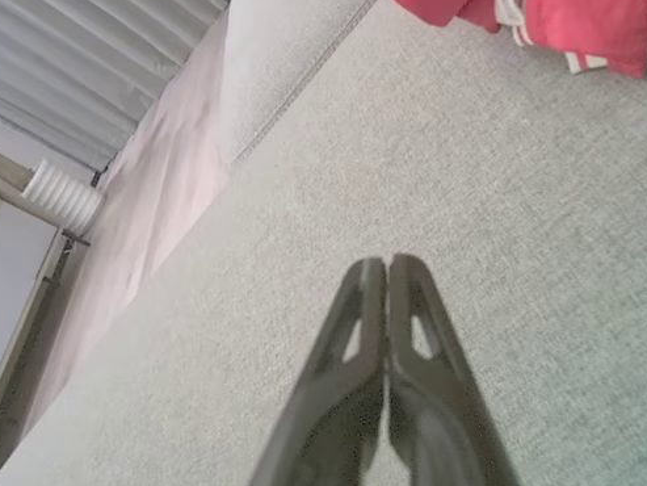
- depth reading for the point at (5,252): 9.4 feet
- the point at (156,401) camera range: 1.1 feet
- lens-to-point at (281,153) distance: 1.3 feet
